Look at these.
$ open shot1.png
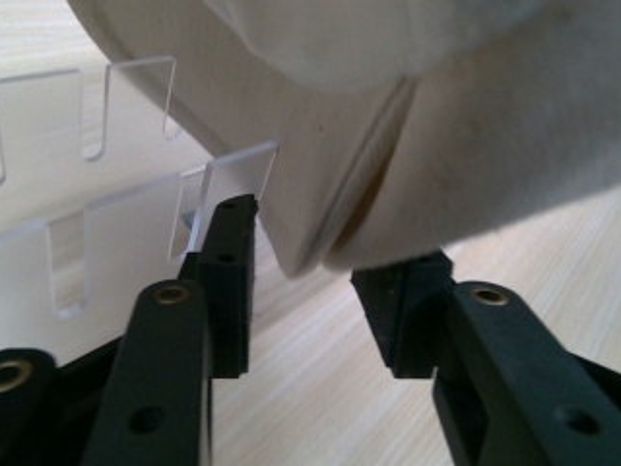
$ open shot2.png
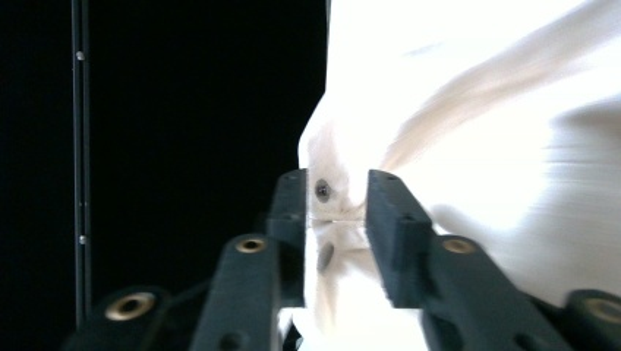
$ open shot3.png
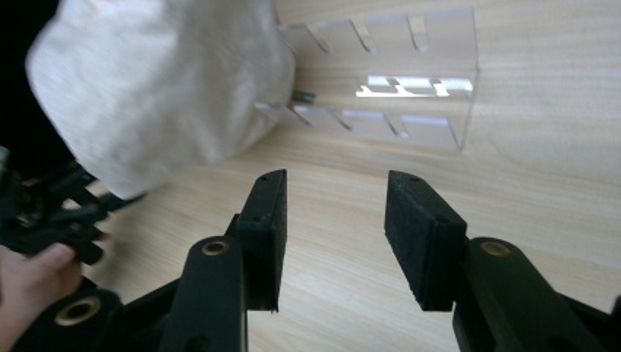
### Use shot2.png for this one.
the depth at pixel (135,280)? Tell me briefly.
Along the camera's viewing axis, pixel (135,280) is 1.044 meters out.

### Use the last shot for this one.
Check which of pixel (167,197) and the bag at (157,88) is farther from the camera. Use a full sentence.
Comparing pixel (167,197) with the bag at (157,88), the object at greater depth is pixel (167,197).

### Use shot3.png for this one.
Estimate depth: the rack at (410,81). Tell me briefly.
The scene depth at the rack at (410,81) is 0.262 meters.

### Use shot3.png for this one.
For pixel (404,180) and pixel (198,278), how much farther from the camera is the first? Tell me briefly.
Relative to pixel (198,278), pixel (404,180) is further back by 0.034 meters.

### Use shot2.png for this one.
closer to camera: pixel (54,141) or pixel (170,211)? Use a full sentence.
Of pixel (54,141) and pixel (170,211), the shallower in depth is pixel (54,141).

